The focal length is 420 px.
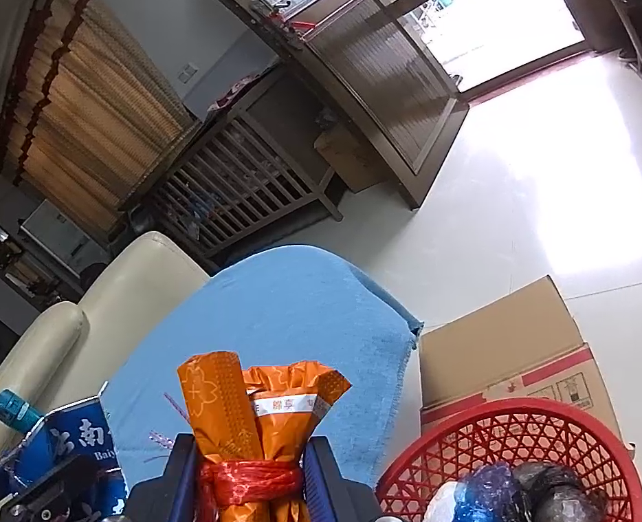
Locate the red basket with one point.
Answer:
(612, 468)

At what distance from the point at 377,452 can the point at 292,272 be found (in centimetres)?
38.1

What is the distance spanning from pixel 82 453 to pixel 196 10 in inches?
112.24

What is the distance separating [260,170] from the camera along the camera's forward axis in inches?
91.17

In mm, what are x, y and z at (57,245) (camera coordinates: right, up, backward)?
(-3017, 279, -4233)

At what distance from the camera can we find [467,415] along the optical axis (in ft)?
1.086

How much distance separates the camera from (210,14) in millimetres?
2326

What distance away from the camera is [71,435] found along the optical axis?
6.34 inches

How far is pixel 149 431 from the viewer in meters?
0.590

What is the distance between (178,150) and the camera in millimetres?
2389

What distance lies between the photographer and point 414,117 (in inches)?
76.96

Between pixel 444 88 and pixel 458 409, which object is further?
pixel 444 88

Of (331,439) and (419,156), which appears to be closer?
(331,439)

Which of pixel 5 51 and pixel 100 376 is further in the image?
pixel 5 51

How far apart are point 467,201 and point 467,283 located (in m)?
0.474

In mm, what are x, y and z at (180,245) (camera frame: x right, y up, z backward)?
(-1042, 135, -3051)

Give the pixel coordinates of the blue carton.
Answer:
(75, 448)

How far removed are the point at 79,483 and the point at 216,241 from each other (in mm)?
2820

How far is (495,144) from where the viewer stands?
71.69 inches
